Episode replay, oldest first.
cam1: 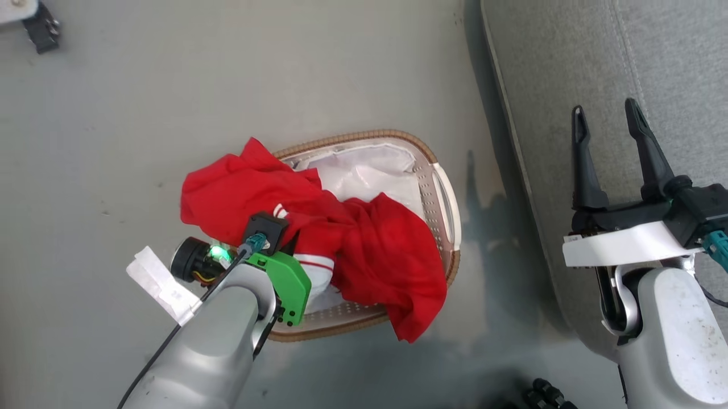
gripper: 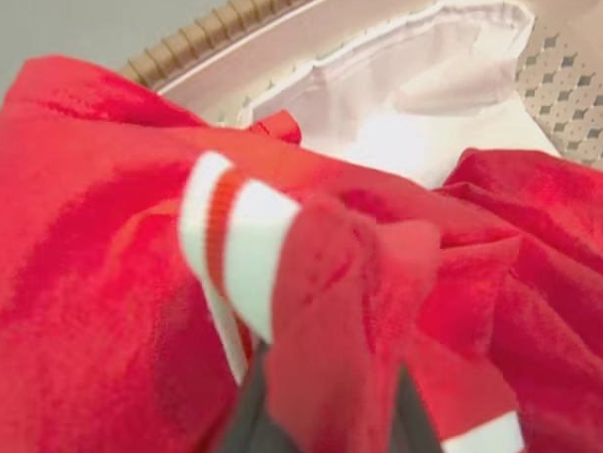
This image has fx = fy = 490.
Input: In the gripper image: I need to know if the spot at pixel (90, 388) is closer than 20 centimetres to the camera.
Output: yes
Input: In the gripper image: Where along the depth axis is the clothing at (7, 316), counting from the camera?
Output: I'd say 9.8 centimetres.
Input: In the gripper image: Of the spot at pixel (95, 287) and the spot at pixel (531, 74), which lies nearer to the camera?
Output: That's the spot at pixel (95, 287).
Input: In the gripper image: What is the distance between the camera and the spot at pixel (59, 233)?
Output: Approximately 10.5 centimetres.
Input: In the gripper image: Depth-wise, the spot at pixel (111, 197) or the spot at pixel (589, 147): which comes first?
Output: The spot at pixel (111, 197) is closest.
